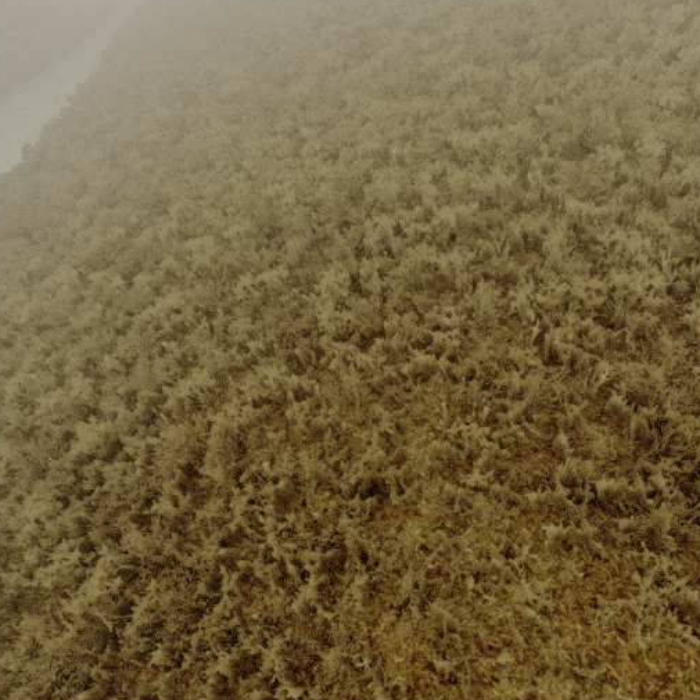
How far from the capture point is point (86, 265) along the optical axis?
981cm

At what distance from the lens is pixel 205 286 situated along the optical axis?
7.84 meters

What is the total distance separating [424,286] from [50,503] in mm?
5934

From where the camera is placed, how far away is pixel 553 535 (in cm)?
430

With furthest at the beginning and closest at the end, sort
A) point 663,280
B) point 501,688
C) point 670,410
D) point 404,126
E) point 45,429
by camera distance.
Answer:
point 404,126
point 45,429
point 663,280
point 670,410
point 501,688

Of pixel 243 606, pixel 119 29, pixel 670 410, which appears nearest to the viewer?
pixel 670 410

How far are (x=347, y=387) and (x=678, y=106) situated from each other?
24.2 feet

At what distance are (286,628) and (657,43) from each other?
37.7 ft

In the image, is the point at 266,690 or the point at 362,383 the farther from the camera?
the point at 362,383

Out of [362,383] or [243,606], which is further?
[362,383]

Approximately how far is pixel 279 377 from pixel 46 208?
11824mm

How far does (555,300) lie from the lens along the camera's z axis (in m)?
5.47

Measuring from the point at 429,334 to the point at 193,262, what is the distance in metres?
4.80

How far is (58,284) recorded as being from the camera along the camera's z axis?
31.3ft

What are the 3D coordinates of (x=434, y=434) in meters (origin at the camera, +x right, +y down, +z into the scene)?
(0.97, 0.97, 5.39)

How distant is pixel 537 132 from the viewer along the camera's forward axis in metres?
8.26

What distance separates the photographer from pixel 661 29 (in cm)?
862

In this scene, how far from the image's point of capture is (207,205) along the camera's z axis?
32.3 feet

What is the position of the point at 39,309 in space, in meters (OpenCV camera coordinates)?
(-7.00, -0.92, 9.42)

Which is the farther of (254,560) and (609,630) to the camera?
(254,560)

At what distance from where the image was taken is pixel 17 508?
5.96 m

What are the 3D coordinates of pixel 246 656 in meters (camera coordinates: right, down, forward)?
(-1.02, 2.93, 4.45)

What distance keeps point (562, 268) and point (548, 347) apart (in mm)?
1226
